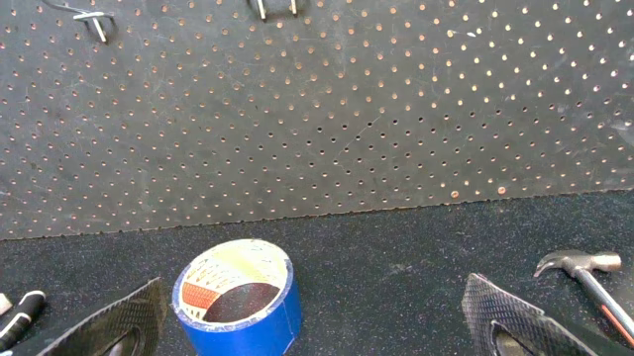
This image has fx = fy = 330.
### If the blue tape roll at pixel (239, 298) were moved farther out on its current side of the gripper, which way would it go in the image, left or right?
Left

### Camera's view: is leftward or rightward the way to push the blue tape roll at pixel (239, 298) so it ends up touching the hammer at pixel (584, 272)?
Rightward

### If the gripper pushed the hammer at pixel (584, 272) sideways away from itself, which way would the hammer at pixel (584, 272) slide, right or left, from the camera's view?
Right

